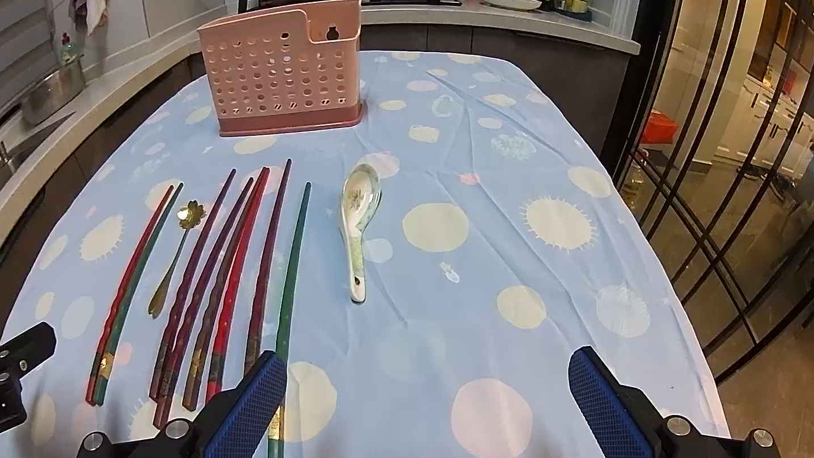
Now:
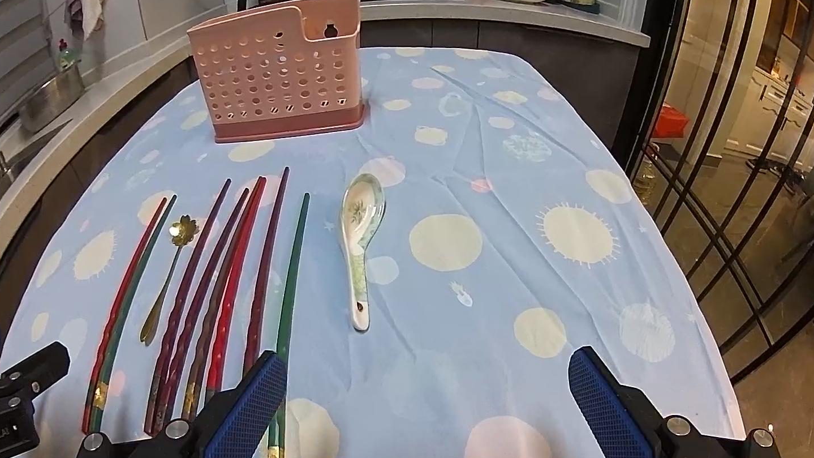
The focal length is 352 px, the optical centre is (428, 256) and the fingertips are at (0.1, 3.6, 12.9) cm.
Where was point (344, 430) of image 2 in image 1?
[341, 390]
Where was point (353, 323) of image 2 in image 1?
[351, 296]
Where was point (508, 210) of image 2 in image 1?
[494, 201]
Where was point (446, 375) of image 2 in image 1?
[434, 342]
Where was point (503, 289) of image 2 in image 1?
[488, 269]
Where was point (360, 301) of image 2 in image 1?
[358, 276]
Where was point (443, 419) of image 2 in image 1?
[431, 381]
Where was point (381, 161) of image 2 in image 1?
[378, 156]
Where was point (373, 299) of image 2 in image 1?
[369, 275]
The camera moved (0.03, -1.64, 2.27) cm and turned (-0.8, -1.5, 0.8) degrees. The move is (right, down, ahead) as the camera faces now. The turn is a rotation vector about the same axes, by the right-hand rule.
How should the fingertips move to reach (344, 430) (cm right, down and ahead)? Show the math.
In image 1: (341, 390)
Lens distortion: too large to triangulate
Depth by eye ≈ 15.9 cm
Right of the camera ≈ -4.3 cm
Down from the camera ≈ 8.8 cm
Offset = (right, down, depth) − fingertips = (-4.3, 8.8, 15.9) − (0.1, 3.6, 12.9) = (-4.4, 5.2, 3.0) cm
If I closed now, would that point be between the fingertips? no
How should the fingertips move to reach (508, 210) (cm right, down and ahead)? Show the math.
In image 1: (494, 201)
Lens distortion: too large to triangulate
Depth by eye ≈ 27.0 cm
Right of the camera ≈ 6.3 cm
Down from the camera ≈ -3.6 cm
Offset = (right, down, depth) − fingertips = (6.3, -3.6, 27.0) − (0.1, 3.6, 12.9) = (6.2, -7.2, 14.1) cm
If I closed now, would that point be between the fingertips? no
